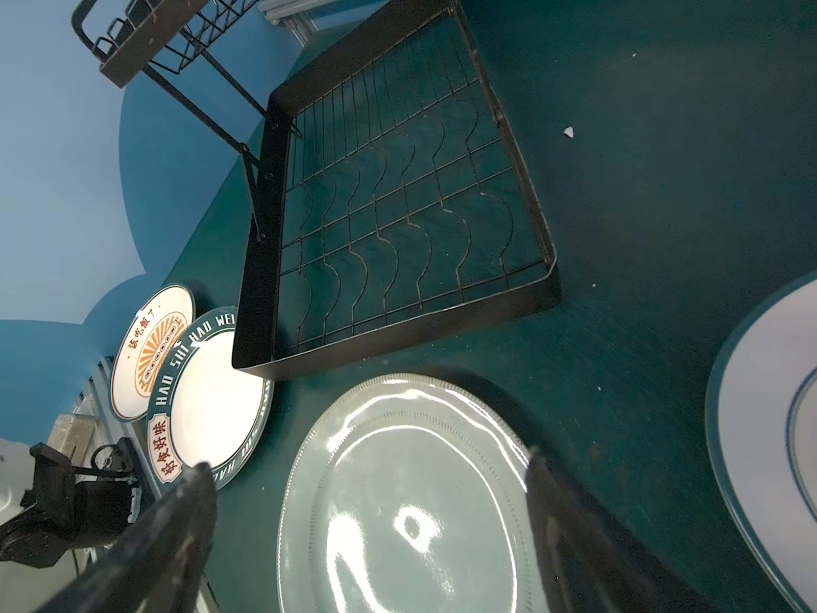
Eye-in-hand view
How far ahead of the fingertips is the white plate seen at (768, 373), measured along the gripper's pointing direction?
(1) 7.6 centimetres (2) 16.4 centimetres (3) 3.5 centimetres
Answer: (1)
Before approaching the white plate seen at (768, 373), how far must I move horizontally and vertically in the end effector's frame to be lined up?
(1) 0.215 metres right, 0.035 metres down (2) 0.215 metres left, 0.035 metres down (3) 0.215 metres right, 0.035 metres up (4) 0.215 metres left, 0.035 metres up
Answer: (1)
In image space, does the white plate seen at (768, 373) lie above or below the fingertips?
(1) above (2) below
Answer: (1)
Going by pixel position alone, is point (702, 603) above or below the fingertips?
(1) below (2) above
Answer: (1)
